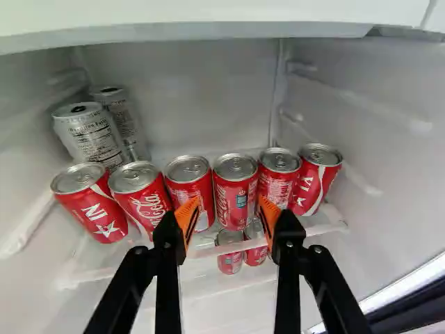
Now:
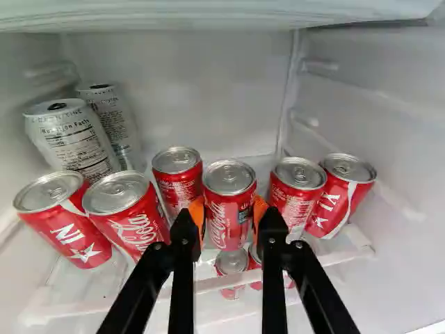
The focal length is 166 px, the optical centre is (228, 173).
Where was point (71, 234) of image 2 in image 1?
[97, 212]
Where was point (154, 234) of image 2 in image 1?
[163, 211]
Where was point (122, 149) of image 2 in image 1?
[130, 145]
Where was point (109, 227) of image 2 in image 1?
[129, 204]
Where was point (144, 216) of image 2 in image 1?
[156, 195]
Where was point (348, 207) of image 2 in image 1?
[320, 187]
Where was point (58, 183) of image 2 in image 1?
[85, 171]
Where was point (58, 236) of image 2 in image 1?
[87, 214]
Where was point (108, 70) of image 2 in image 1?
[115, 75]
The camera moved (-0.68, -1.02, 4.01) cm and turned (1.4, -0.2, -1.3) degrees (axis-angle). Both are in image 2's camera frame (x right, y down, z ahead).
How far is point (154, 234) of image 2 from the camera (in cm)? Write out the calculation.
Same point in image 1: (163, 211)
Lens distortion: small
With the camera's turn undone = (163, 211) rotated by (-1.4, 0.2, 1.3) degrees = (162, 214)
Parallax in y = 214 − 234 = -20 px
Pixels from centre = 214 − 173 = 41 px
Depth = (focal length × move down − pixels from centre × move ahead) ÷ parallax = (166 × (-1.02) − 41 × 4.01) ÷ (-20) = (-169.32 − 164.41) ÷ (-20) = -333.73 ÷ (-20) = 16.7 cm
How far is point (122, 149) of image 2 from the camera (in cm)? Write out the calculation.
Same point in image 1: (130, 145)
Lens distortion: small
With the camera's turn undone = (130, 145) rotated by (-1.4, 0.2, 1.3) degrees = (132, 147)
Parallax in x = 132 − 122 = 10 px
Pixels from centre = 132 − 228 = -96 px
Depth = (focal length × move right − pixels from centre × move ahead) ÷ parallax = (166 × (-0.68) − (-96) × 4.01) ÷ 10 = (-112.88 − (-384.96)) ÷ 10 = 272.08 ÷ 10 = 27.2 cm
